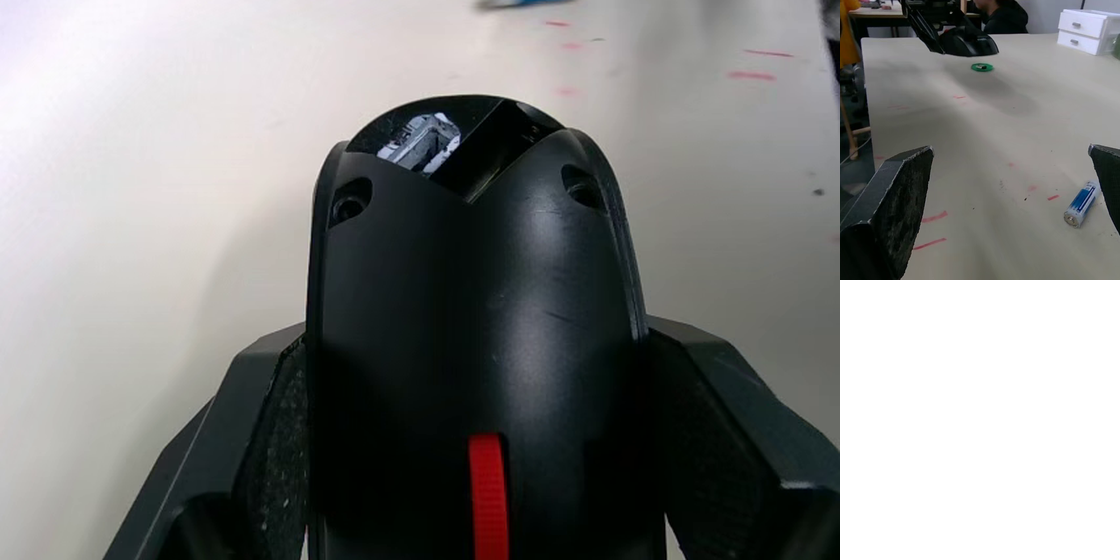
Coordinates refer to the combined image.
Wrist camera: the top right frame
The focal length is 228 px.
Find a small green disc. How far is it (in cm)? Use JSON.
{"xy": [981, 68], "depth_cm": 48.8}
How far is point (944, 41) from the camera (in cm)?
28.1
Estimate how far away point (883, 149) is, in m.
0.242
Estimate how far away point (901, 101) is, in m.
0.345
